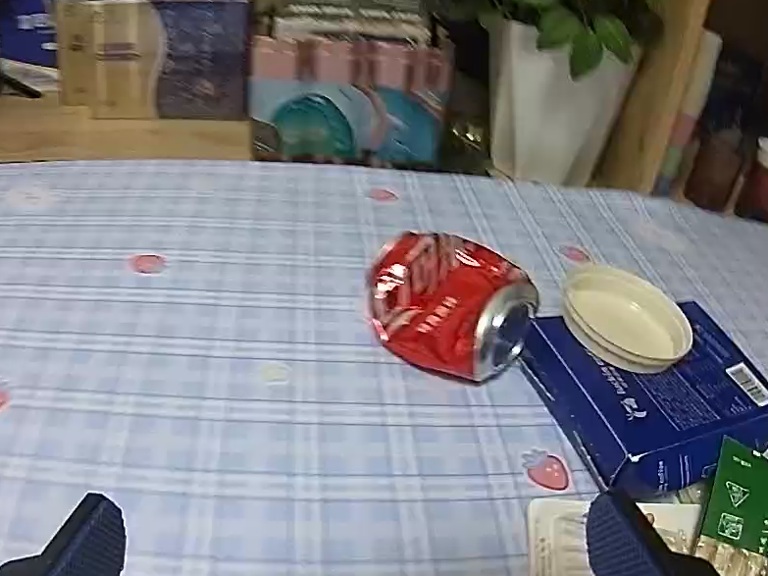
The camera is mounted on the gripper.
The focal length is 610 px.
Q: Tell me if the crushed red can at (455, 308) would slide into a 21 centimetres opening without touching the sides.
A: yep
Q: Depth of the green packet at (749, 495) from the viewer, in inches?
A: approximately 10.3 inches
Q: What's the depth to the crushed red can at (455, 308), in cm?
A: approximately 36.2 centimetres
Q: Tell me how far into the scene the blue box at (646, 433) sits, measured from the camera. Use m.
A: approximately 0.286 metres
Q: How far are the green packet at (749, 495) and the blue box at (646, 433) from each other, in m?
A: approximately 0.071 metres
